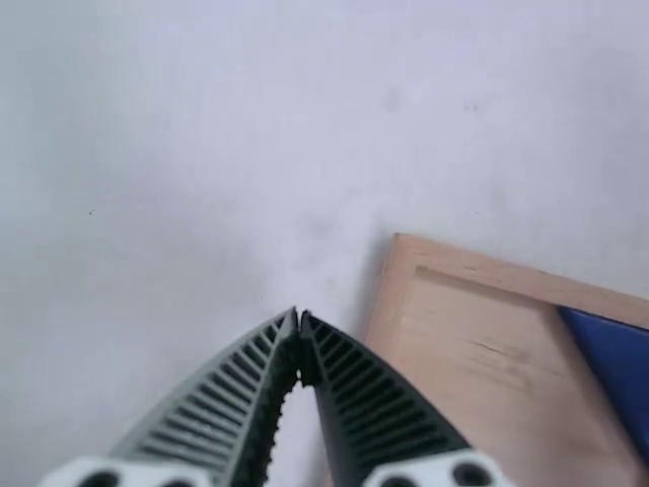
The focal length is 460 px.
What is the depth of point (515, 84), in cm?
16.6
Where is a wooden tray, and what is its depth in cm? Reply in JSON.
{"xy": [467, 324], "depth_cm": 16.0}
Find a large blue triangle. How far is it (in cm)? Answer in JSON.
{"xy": [614, 347], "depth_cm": 15.2}
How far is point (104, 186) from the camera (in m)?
0.17
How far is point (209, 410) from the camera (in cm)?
9.0
